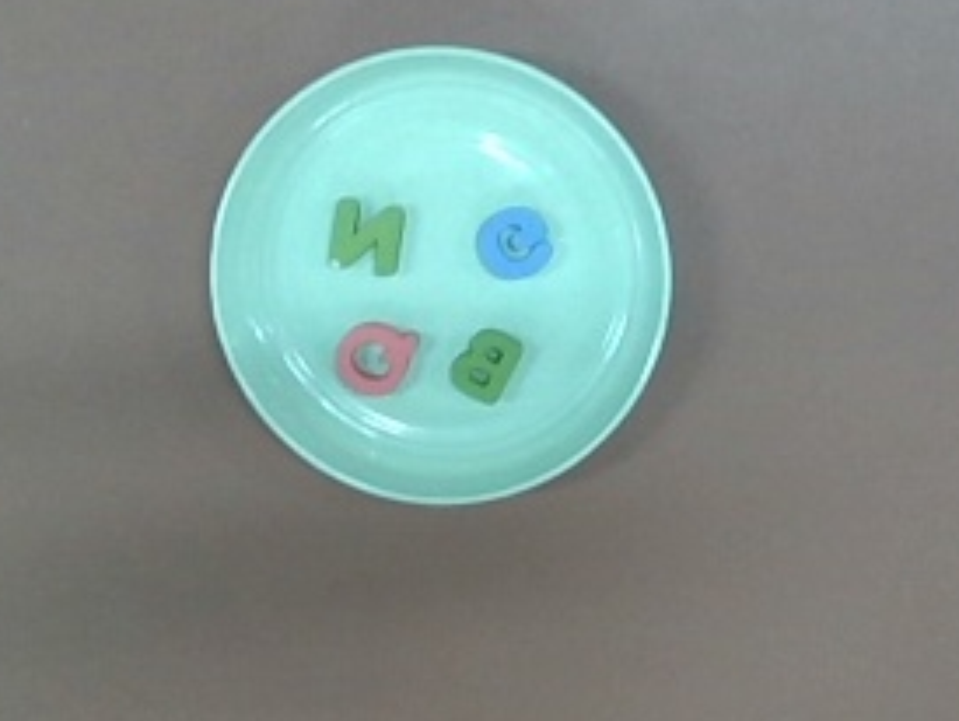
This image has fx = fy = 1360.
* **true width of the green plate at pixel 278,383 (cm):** 20
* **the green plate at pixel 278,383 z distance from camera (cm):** 60
